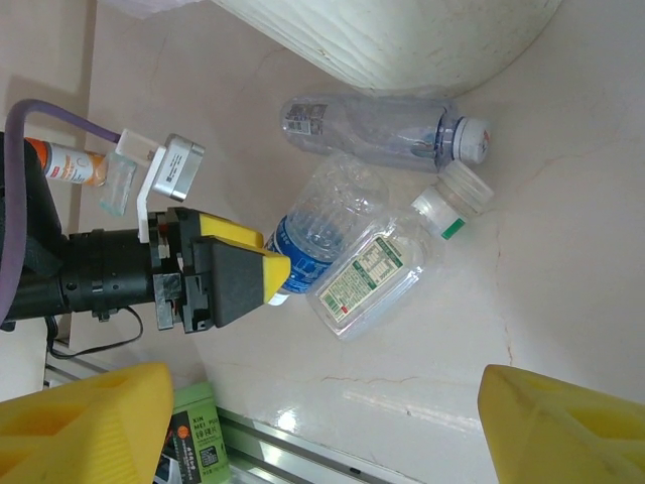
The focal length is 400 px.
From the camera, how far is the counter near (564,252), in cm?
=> I'd say 28.1 cm.
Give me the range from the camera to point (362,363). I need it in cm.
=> 36.3 cm, roughly.
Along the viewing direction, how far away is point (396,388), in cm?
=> The depth is 34.3 cm.
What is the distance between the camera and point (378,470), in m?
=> 0.348 m.
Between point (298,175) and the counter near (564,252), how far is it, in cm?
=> Straight line: 25.1 cm.
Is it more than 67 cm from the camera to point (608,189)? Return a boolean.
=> false
